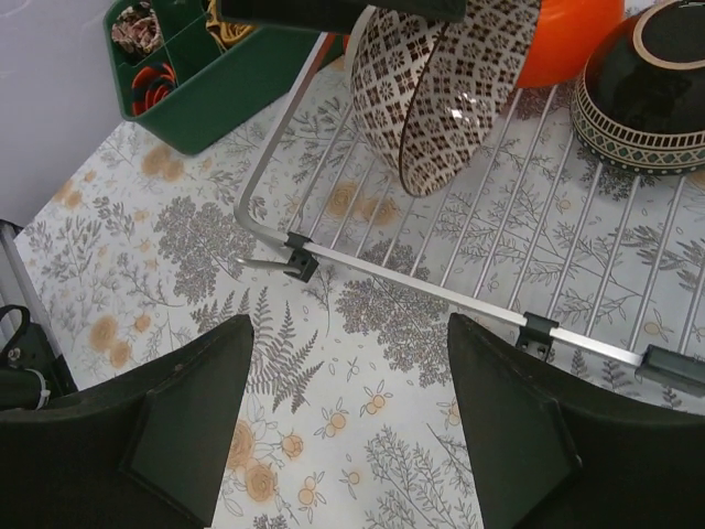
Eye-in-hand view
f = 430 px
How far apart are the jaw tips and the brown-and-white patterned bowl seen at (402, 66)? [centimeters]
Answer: 10.1
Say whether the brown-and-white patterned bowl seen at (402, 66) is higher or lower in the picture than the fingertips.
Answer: higher
